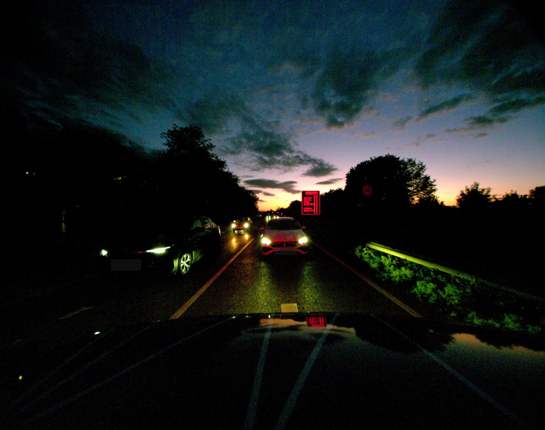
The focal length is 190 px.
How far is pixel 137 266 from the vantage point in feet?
13.7

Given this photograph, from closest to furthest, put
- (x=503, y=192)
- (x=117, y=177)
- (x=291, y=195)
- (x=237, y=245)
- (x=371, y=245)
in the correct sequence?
(x=371, y=245)
(x=237, y=245)
(x=291, y=195)
(x=117, y=177)
(x=503, y=192)

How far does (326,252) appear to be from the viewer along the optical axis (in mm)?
8359

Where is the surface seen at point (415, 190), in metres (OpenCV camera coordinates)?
(19.82, -3.69, 26.80)

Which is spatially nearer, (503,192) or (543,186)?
(503,192)

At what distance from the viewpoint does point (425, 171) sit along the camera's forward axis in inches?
1149

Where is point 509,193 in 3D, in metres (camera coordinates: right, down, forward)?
(60.20, -5.91, 48.86)

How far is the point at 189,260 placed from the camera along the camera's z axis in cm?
535

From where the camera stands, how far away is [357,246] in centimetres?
696

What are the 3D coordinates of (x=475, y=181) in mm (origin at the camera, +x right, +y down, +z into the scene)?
(30715, -5476, 29176)

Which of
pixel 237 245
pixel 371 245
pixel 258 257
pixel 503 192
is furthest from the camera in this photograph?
pixel 503 192

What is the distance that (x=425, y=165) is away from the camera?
28778 millimetres

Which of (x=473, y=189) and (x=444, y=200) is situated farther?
(x=444, y=200)

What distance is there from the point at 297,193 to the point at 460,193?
26.9 meters

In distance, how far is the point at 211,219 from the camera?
37.4m

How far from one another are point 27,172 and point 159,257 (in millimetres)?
28673

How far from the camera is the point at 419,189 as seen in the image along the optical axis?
27.7 m

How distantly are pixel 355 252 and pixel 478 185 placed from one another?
35.1 m

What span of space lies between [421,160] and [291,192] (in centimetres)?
2048

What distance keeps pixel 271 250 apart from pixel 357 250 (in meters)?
2.88

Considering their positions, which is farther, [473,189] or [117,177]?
[117,177]

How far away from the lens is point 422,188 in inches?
1072

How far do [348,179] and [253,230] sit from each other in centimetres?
2664
